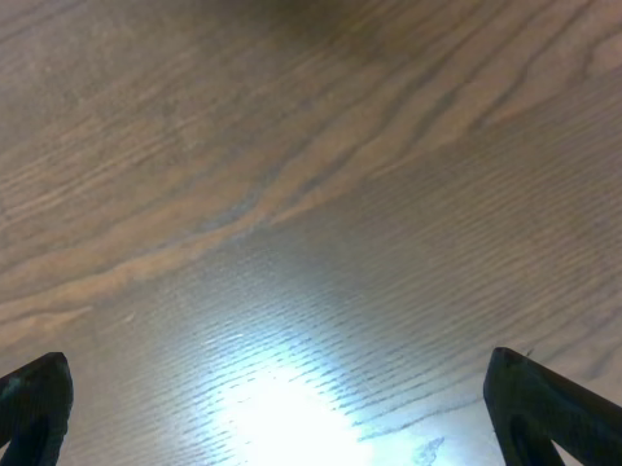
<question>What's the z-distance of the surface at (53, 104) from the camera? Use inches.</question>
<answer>It's about 11 inches away.</answer>
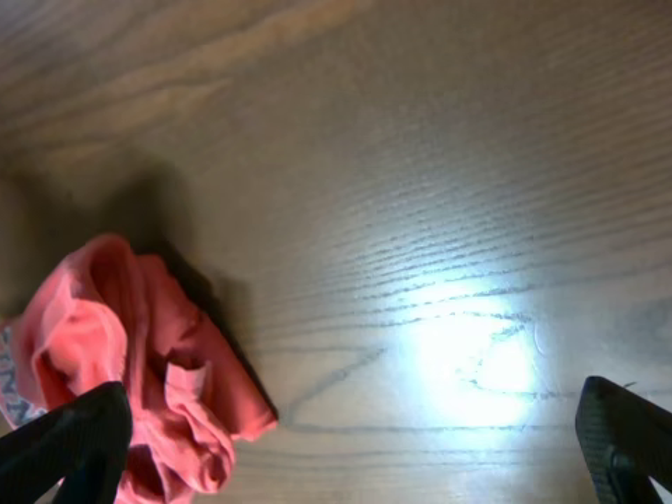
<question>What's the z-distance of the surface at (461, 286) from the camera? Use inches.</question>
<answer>It's about 10 inches away.</answer>
